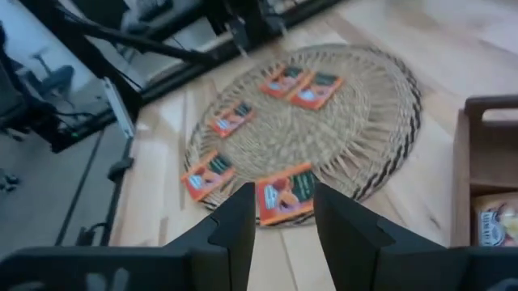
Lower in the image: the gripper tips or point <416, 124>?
the gripper tips

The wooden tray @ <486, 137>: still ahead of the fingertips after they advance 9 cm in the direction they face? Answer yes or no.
yes

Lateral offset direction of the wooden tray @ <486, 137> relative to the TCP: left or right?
right

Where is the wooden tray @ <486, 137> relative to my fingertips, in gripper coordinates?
right: 21.2 cm, down: 2.7 cm, forward: 14.9 cm

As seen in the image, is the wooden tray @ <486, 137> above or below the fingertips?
above

